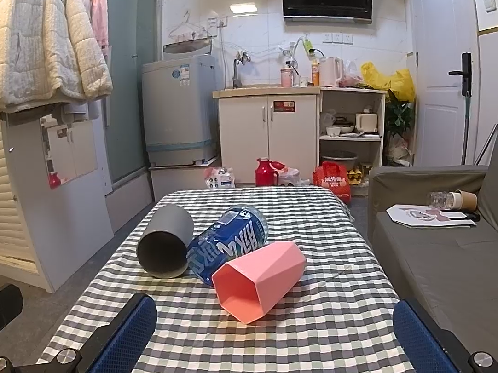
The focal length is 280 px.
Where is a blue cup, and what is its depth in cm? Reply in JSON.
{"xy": [226, 244], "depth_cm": 31.8}
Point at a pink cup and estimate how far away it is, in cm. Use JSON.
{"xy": [261, 281], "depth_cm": 26.4}
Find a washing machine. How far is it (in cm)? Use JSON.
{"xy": [180, 113], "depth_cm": 183.1}
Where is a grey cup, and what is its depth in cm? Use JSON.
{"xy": [166, 246], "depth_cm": 38.7}
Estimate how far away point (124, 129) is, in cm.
168.1
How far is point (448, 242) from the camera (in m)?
0.803
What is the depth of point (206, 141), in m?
1.968
